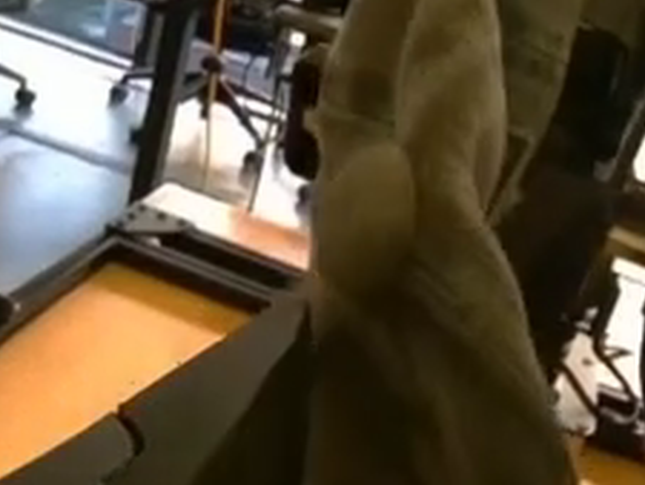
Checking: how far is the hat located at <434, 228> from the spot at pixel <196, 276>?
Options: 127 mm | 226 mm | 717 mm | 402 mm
717 mm
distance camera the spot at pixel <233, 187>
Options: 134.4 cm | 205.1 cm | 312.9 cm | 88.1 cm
312.9 cm
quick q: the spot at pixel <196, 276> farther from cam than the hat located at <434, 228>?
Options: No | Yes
Yes
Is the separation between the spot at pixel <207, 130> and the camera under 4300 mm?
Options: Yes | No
Yes
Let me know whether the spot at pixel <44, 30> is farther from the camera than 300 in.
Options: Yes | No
No
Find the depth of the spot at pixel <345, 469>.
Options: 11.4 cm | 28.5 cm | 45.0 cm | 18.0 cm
11.4 cm
